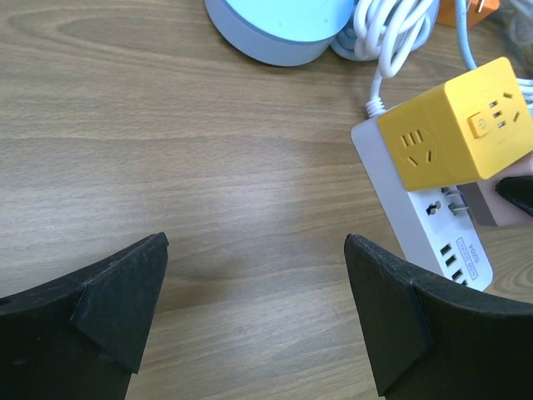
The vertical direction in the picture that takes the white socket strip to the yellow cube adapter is up.
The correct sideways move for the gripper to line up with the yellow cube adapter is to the right.
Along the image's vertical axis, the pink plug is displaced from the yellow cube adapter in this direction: down.
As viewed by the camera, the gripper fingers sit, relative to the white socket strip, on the left.
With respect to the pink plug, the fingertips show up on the left side of the frame.
